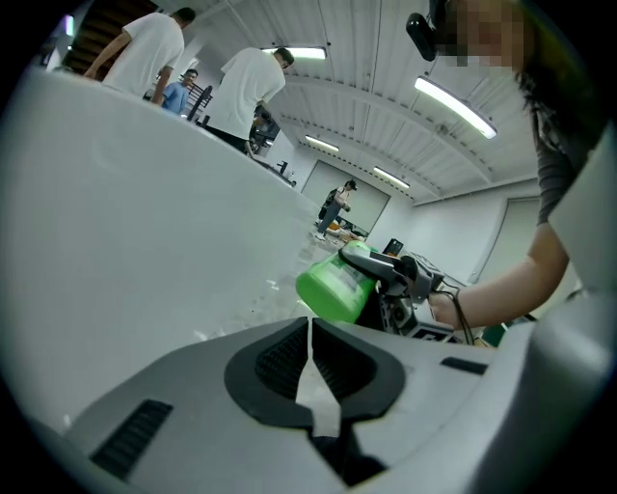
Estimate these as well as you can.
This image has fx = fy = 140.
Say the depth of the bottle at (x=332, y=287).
about 16.4 cm
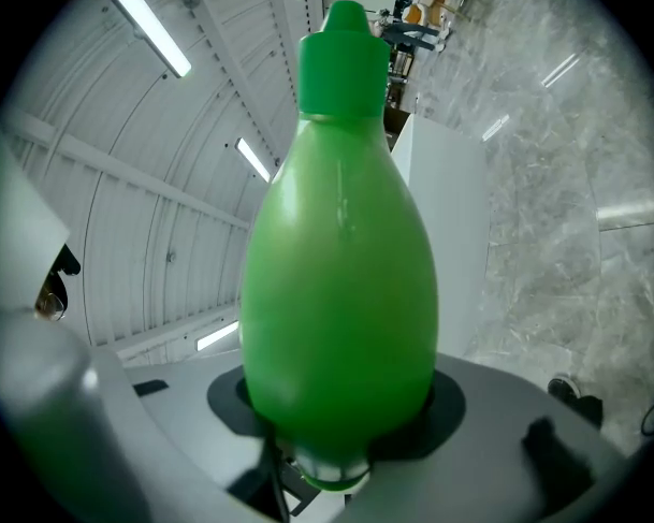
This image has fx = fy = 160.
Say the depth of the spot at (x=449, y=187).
about 69.5 cm
